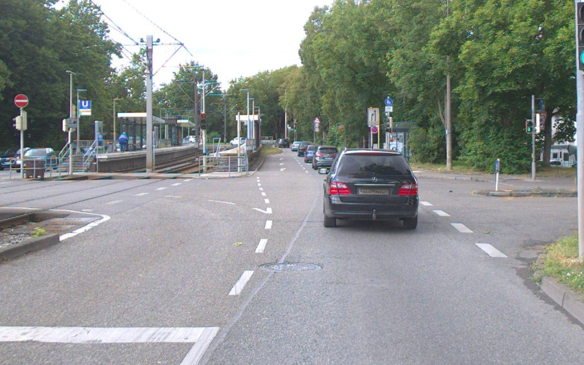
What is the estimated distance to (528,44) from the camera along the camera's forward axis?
3496 centimetres

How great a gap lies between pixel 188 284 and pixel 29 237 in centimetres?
521

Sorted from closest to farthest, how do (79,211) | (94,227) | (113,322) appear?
(113,322)
(94,227)
(79,211)

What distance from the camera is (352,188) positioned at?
12996 millimetres

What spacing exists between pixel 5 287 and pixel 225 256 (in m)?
3.09

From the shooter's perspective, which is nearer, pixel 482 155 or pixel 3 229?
pixel 3 229

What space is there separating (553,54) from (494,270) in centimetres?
2667

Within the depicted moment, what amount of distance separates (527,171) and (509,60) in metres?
6.61

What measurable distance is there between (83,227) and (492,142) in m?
28.1

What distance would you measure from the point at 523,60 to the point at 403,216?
23826 mm

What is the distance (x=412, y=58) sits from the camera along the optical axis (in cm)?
4434

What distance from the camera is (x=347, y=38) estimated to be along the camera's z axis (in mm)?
67255

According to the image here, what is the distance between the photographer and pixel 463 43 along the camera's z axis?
38046 millimetres

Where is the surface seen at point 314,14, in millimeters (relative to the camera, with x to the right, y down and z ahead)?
(2112, -14904, 69070)

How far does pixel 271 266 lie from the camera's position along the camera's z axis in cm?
995

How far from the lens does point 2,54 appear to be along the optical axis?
63.8 m

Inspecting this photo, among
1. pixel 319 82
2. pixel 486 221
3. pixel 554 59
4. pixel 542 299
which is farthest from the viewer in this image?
pixel 319 82

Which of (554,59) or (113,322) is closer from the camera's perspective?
(113,322)

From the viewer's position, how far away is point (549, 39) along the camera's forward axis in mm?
34172

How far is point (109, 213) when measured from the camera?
16786 millimetres

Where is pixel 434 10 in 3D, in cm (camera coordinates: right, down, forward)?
(820, -943, 4235)

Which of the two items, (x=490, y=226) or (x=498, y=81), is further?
(x=498, y=81)

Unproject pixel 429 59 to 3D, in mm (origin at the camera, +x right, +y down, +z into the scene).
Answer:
(7577, -6452, 40788)
